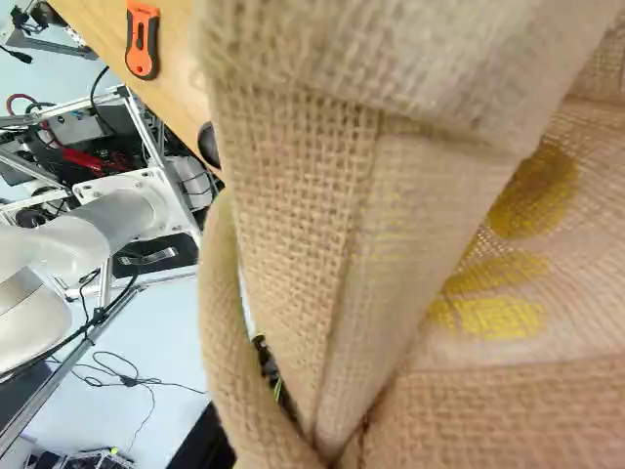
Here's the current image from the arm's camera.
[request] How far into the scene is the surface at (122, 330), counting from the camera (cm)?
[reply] 159.4 cm
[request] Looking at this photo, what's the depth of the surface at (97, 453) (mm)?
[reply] 2255 mm
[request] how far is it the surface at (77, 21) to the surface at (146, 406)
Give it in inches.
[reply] 106.0 in
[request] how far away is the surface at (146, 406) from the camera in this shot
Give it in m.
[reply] 2.016 m
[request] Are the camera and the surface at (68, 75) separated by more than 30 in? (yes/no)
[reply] yes
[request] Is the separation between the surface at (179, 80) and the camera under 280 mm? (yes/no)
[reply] no
